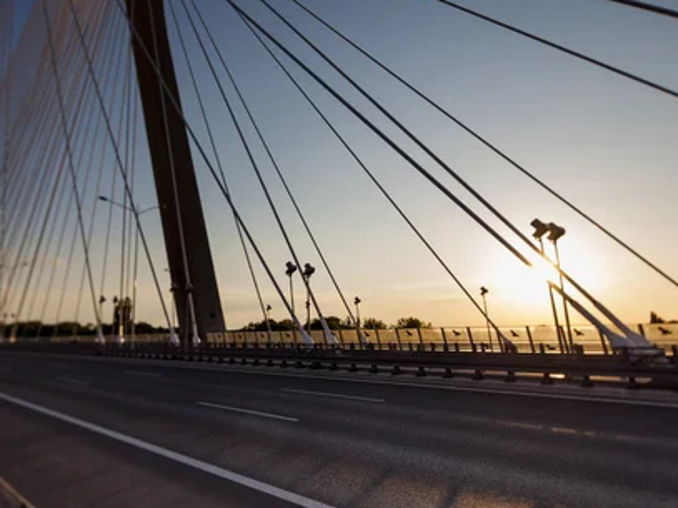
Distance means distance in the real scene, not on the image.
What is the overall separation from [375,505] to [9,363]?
35970 millimetres

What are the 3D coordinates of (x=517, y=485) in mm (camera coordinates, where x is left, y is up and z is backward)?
(-2025, -2670, -5953)

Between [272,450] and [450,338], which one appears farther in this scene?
[450,338]

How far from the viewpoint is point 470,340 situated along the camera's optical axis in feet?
71.9

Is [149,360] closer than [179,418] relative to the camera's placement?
No

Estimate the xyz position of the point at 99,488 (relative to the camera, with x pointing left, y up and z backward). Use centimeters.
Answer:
(311, -304, -617)

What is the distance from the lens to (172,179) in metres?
24.0

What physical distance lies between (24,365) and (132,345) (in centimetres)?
847

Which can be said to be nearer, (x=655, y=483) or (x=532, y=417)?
(x=655, y=483)

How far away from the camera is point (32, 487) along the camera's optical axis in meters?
6.31

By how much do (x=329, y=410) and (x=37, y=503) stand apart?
6.28 meters

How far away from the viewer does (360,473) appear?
254 inches

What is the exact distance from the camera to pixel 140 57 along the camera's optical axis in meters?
23.8

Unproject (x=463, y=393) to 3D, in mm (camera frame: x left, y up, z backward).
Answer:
(-3176, -3630, -13261)

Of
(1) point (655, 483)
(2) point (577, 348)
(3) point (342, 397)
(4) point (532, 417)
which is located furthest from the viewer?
(2) point (577, 348)

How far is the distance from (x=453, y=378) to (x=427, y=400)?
448 cm

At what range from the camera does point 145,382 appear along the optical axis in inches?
691

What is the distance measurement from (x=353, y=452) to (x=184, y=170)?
1997 centimetres

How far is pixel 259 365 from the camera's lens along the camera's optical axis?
2320 centimetres

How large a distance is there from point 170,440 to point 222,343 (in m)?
22.1

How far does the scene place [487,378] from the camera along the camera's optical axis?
52.2 feet

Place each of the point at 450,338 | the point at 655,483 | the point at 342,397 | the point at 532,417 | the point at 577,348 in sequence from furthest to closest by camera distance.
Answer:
1. the point at 450,338
2. the point at 577,348
3. the point at 342,397
4. the point at 532,417
5. the point at 655,483

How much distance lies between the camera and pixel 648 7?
299 inches
